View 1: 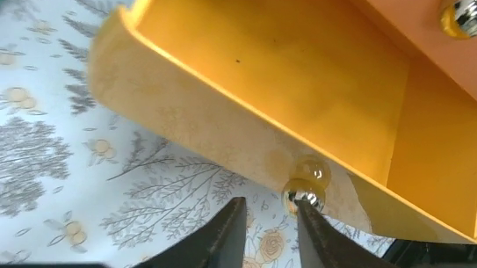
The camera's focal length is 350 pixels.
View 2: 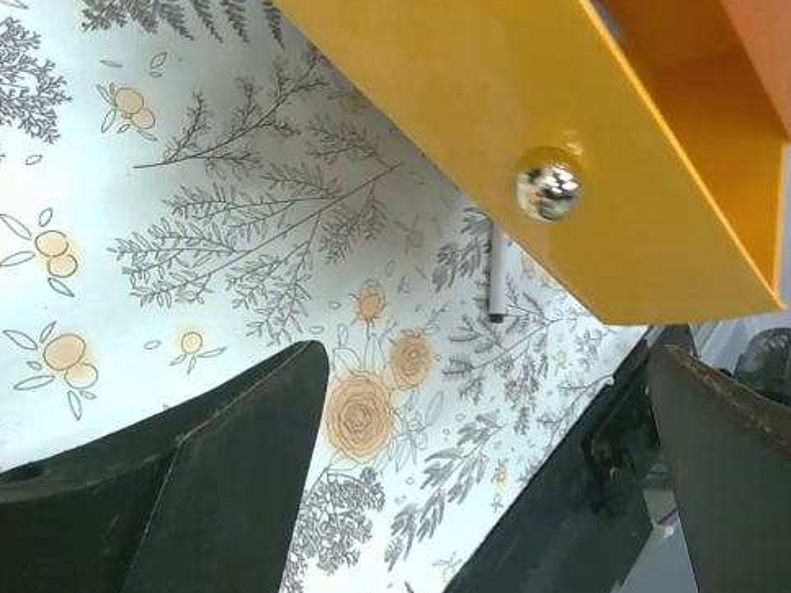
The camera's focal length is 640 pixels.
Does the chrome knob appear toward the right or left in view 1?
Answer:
Right.
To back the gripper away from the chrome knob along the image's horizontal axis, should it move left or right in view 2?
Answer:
Left.
